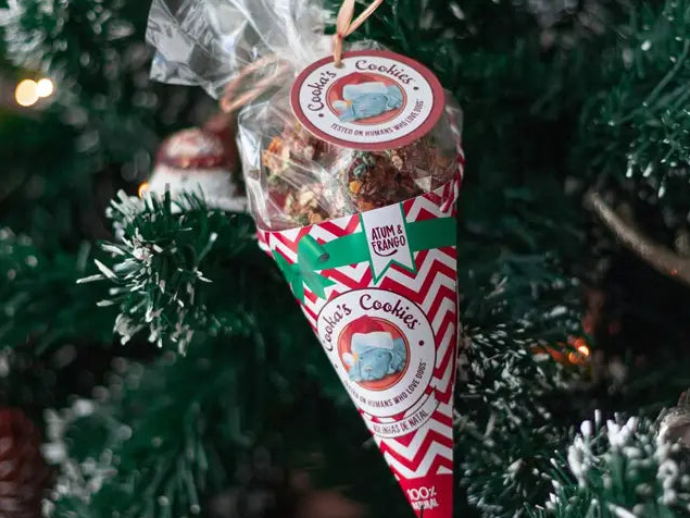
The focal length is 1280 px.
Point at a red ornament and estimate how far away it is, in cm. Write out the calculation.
Position in the image: (200, 164)
Endpoints: (153, 170), (237, 160)
Size in the image = √((237 - 153)² + (170 - 160)²) = 85 px
True size ≈ 3.5 cm
Distance from the camera = focal length × true size / size in the image = 1280 × 3.5 / 85 = 52.7 cm
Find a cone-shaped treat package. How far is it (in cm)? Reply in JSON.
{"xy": [334, 181], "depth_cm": 45.4}
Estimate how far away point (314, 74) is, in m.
0.472
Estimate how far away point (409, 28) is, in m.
0.515
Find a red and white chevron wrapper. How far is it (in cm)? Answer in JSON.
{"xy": [391, 321], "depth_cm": 45.8}
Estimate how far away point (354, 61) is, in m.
0.478
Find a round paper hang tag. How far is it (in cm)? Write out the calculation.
Position in the image: (367, 100)
Endpoints: (290, 98), (443, 101)
Size in the image = √((443 - 290)² + (101 - 98)²) = 153 px
True size ≈ 5.5 cm
Distance from the camera = focal length × true size / size in the image = 1280 × 5.5 / 153 = 46.0 cm
